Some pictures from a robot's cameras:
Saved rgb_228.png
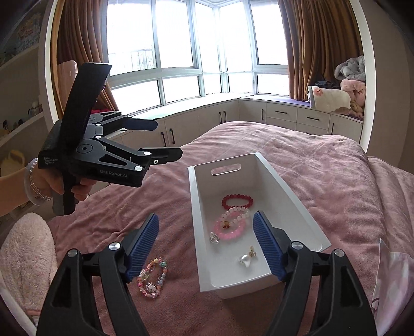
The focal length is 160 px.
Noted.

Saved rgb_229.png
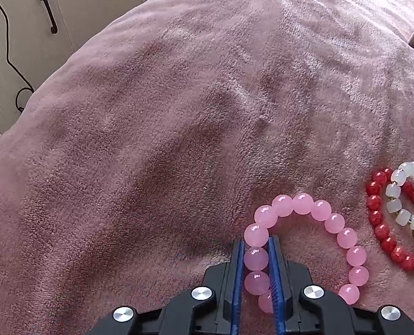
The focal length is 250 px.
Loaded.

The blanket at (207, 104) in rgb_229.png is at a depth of fifteen centimetres.
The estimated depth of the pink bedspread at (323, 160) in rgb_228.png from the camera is forty-four centimetres.
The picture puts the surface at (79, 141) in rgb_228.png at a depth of twelve centimetres.
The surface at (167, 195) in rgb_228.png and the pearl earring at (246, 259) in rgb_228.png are twenty-eight centimetres apart.
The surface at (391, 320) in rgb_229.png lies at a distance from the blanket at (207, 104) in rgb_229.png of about fourteen centimetres.
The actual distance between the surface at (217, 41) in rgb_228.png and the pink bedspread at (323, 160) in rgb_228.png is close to two hundred fifty-seven centimetres.
